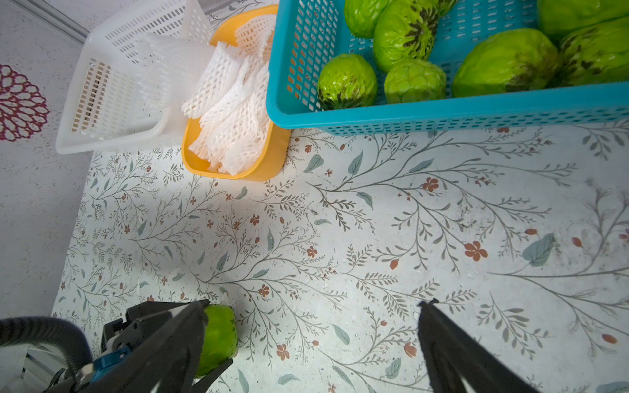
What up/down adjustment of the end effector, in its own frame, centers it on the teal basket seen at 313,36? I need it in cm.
Should be 13.0 cm up.
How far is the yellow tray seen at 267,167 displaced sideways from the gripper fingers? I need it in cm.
For the yellow tray seen at 267,167: 6.3 cm to the left.
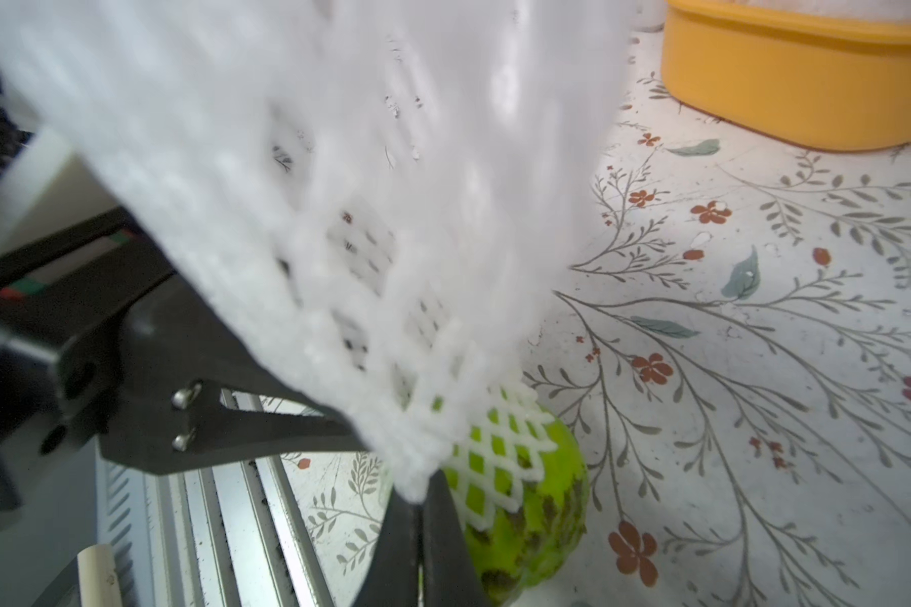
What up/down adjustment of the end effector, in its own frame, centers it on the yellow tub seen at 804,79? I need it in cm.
Should be 10.3 cm up.
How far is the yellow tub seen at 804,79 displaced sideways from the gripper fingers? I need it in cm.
For the yellow tub seen at 804,79: 18.7 cm to the right.
